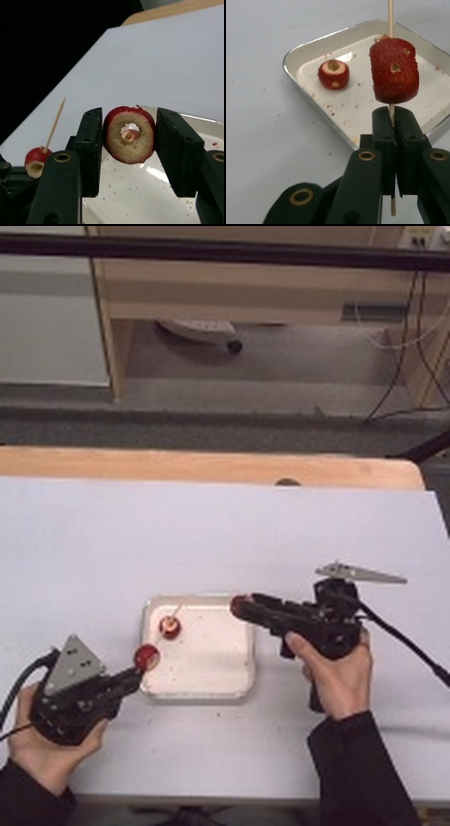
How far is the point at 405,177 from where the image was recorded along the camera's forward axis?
70mm

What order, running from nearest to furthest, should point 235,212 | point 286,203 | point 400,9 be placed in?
point 286,203 → point 235,212 → point 400,9

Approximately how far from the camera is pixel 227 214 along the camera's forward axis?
0.136 meters

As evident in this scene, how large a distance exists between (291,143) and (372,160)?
0.110 meters

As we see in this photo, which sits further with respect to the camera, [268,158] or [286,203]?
[268,158]

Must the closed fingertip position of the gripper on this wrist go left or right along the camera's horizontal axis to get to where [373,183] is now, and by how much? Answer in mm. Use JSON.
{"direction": "left", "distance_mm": 18}

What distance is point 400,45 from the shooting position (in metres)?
0.074

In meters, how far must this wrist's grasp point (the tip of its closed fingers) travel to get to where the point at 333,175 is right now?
0.062

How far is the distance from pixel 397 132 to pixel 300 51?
16.1 cm

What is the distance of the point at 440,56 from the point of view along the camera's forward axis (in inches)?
8.19

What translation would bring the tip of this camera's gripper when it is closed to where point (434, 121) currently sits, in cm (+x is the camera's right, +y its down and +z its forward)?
(5.8, 0.2, 6.0)

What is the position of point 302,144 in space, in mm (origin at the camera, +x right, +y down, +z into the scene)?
(-27, 25, 164)

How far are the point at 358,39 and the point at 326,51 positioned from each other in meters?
0.045

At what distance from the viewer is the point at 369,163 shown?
6.4 cm

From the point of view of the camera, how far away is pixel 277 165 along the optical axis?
6.06 inches

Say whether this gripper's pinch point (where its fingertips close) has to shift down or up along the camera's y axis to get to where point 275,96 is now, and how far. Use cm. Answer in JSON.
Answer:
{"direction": "up", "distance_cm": 2.1}

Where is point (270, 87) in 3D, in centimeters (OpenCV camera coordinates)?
(-6.3, -2.4, 20.3)

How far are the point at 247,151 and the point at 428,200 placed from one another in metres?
0.138

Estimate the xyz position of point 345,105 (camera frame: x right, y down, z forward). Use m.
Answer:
(0.008, -0.006, 0.183)

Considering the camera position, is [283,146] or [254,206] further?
[283,146]

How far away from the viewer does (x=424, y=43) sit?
21.9 cm

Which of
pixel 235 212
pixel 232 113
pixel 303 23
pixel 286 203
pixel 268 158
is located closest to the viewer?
pixel 286 203

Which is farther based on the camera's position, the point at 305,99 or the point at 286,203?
the point at 305,99

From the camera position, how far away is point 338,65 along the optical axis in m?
0.192

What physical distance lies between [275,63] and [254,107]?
5.9cm

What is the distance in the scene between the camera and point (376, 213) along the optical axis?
0.150ft

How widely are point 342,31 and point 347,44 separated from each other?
1.6 centimetres
